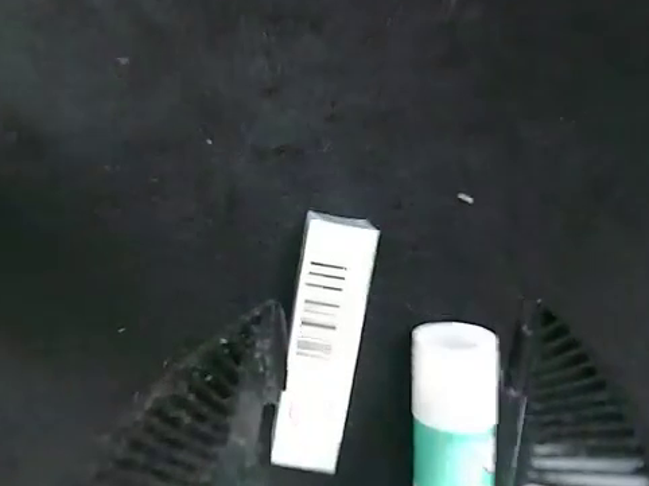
[request] Calculate the distance from the green-and-white glue stick near (453,454) to the white barcoded eraser near (323,338). (in cm)
[reply] 3.9 cm
[request] What is the length of the white barcoded eraser at its widest or tallest, whichever is longer in cm?
[reply] 6.0 cm
[request] Judging by the image, how wide do you think the white barcoded eraser is in cm?
[reply] 1.5 cm
[request] How far away does the white barcoded eraser sit from the point where this was shot in cm?
[reply] 13.5 cm
